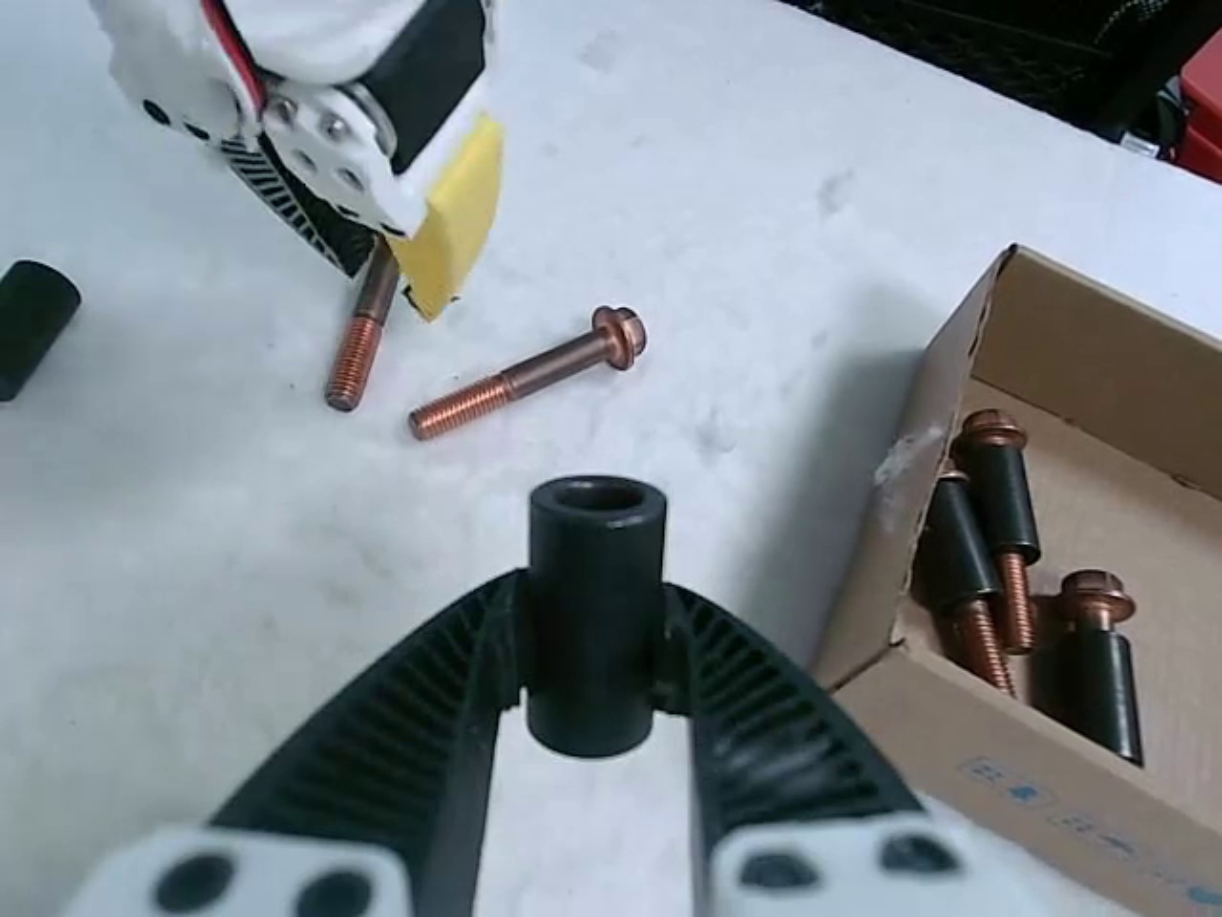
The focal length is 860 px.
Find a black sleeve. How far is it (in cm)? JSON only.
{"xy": [596, 537], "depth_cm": 12.0}
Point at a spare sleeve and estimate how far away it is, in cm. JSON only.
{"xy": [29, 325], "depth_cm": 21.8}
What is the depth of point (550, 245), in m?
0.287
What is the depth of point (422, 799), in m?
0.085
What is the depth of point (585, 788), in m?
0.200
